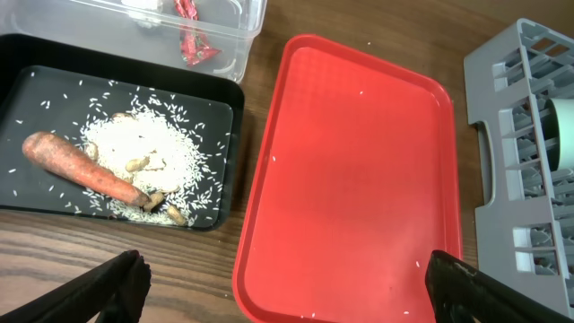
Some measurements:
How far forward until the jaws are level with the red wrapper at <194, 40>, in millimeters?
roughly 285 mm
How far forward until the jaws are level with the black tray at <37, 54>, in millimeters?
roughly 274 mm
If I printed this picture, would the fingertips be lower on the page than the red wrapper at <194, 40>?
yes
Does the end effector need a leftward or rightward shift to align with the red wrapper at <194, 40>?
left
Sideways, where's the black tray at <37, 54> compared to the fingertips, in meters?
0.282 m to the left
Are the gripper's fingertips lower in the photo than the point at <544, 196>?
yes
